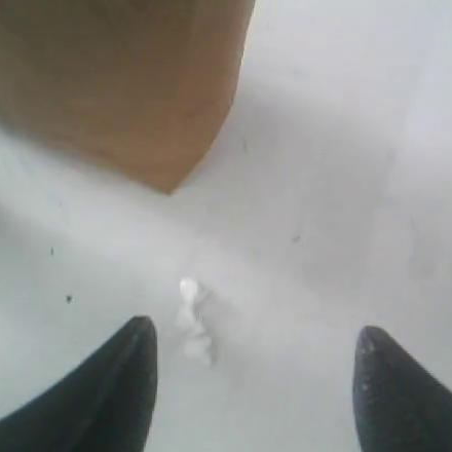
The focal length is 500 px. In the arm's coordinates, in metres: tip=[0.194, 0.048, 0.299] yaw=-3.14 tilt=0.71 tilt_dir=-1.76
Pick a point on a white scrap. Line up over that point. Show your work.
White scrap: at (195, 322)
Where the gripper would land: (190, 388)
Gap right in the picture ≈ 0.001 m
Gap up in the picture ≈ 0.051 m
Picture right, in the arm's axes = (cos(yaw), sin(yaw)) = (cos(-3.14), sin(-3.14)) = (-1.000, -0.002)
Picture up, in the arm's axes = (-sin(yaw), cos(yaw)) = (0.002, -1.000)
Move = gap right · picture right + gap up · picture up = 0.001 · (-1.000, -0.002) + 0.051 · (0.002, -1.000) = (-0.001, -0.051) m
Target = tip + move = (0.194, 0.048) + (-0.001, -0.051) = (0.193, -0.003) m
Distance to move = √((-0.001)² + (-0.051)²) = 0.051 m
Already lined up (within 0.02 m)? 0.051 ≥ 0.02, so no
